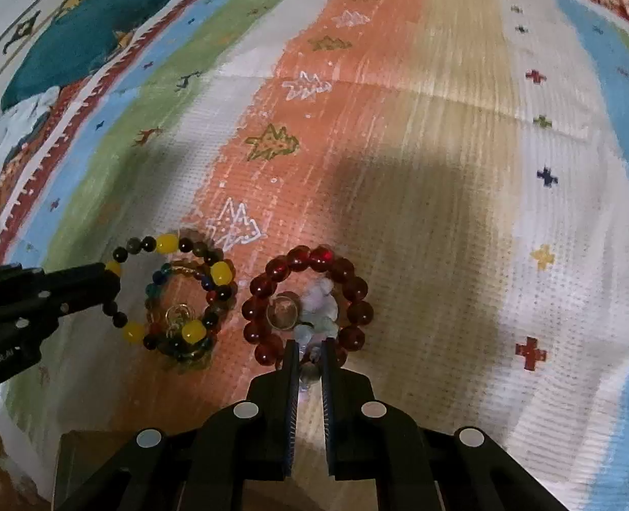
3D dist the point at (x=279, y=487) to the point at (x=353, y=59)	12.5 inches
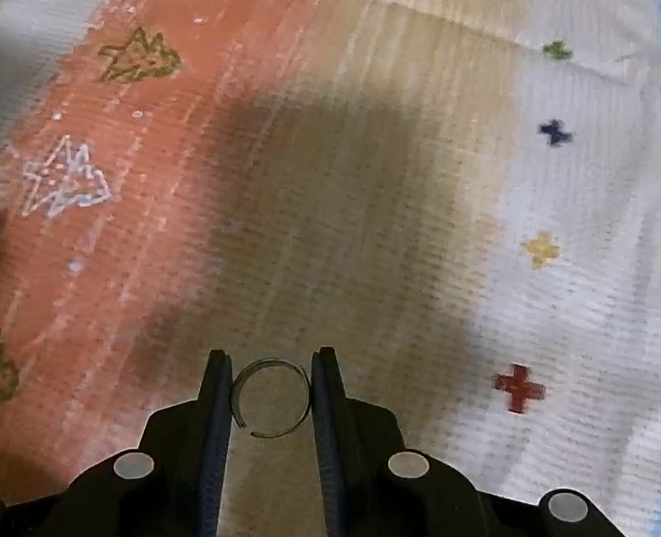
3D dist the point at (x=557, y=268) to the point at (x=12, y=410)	8.4 inches
